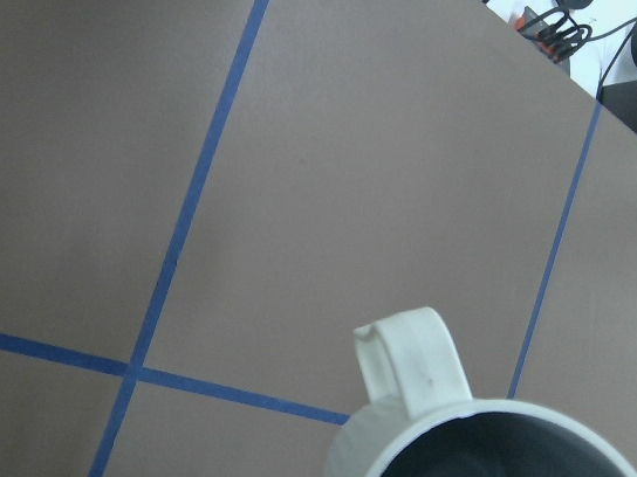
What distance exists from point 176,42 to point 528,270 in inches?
16.41

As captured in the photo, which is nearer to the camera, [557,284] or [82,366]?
[82,366]

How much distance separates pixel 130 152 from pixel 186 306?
0.114m

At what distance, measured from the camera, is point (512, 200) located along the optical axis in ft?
1.840

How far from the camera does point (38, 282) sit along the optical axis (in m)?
0.336

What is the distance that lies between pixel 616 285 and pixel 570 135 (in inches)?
7.92

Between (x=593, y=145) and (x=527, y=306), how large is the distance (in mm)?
201

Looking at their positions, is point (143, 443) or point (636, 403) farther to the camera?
point (636, 403)

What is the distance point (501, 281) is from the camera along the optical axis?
56.1 centimetres

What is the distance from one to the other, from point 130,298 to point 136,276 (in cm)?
1.6

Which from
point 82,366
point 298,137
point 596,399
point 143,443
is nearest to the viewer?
point 82,366

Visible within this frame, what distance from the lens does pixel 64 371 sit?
34.7 centimetres

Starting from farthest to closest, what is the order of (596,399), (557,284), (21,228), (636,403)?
(636,403), (596,399), (557,284), (21,228)

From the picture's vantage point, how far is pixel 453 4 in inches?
19.76

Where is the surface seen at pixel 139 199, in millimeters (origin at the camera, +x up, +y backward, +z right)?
(27, -366, -121)

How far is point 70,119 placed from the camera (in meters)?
0.340

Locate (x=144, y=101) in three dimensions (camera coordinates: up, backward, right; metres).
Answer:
(0.092, -0.363, -0.117)

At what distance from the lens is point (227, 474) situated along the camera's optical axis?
0.412 m

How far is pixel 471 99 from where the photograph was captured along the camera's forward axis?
521 millimetres

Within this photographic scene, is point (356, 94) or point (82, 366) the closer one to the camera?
point (82, 366)

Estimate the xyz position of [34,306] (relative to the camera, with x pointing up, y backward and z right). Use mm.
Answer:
(-43, -335, -178)

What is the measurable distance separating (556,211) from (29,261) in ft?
1.685

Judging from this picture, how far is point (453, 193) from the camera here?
1.697 ft
